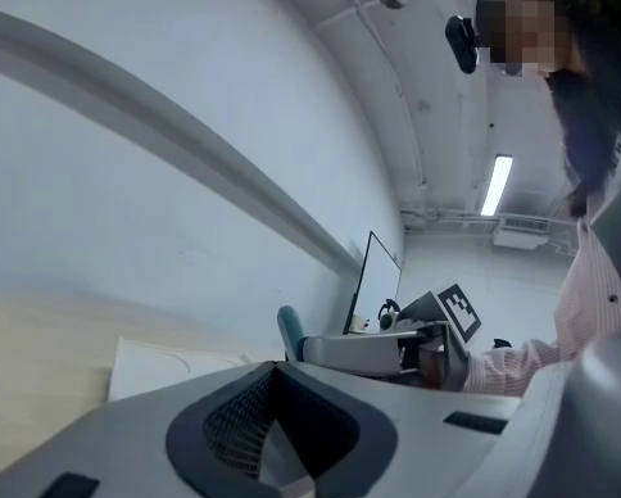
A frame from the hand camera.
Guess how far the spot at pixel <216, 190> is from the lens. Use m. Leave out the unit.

0.801

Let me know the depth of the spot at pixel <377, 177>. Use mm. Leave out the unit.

2217

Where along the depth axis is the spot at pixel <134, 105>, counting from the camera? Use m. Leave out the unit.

0.453

